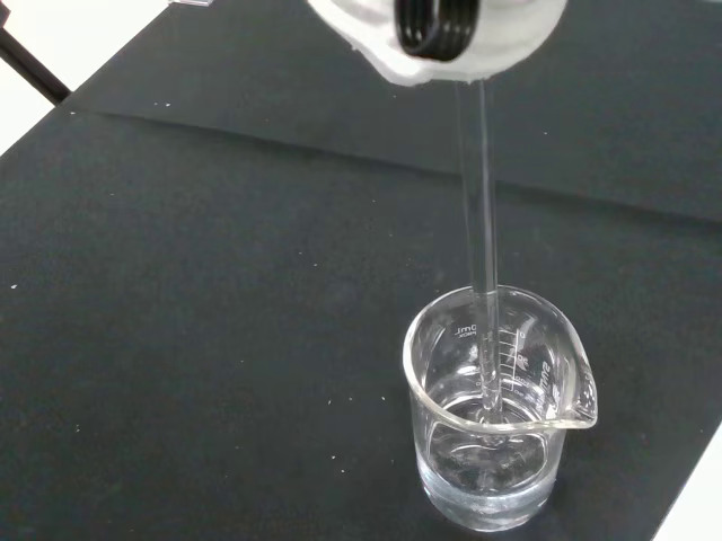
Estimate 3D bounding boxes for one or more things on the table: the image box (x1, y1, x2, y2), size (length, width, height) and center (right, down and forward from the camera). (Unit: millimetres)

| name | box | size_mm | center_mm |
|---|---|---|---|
| clear glass beaker | [403, 286, 597, 532] | [66, 66, 100] | [55, 64, 299] |

